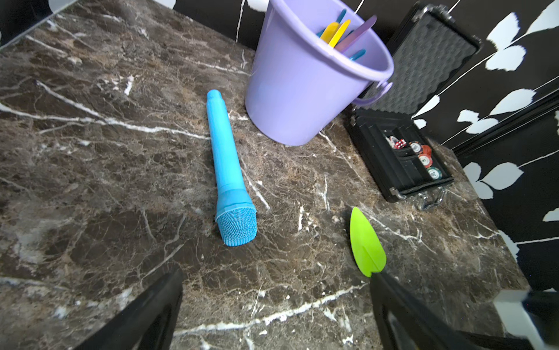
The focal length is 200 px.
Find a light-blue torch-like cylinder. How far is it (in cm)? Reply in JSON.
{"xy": [226, 163], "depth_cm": 25.4}
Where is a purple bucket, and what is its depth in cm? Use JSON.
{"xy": [290, 90], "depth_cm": 26.1}
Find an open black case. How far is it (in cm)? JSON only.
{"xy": [405, 151], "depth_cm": 54.1}
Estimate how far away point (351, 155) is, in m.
0.448
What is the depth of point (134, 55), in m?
0.322
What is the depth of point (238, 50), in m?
0.457
